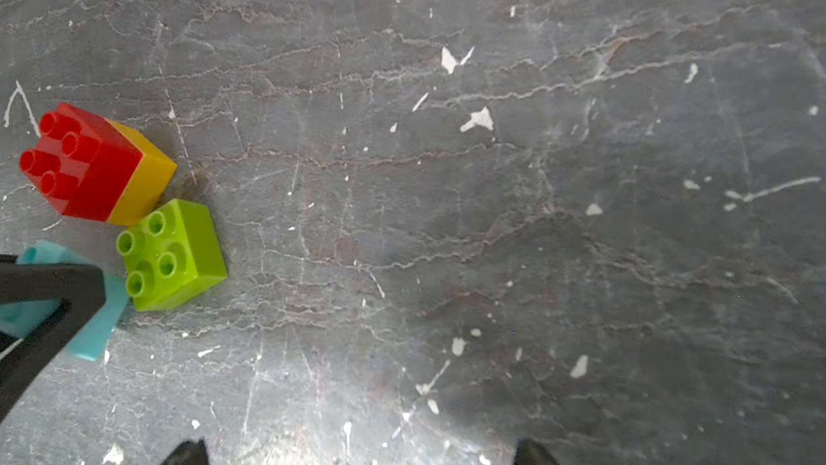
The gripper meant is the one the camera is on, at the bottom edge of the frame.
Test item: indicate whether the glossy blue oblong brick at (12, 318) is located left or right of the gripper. left
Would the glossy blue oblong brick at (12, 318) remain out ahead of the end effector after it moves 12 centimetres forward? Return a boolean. false
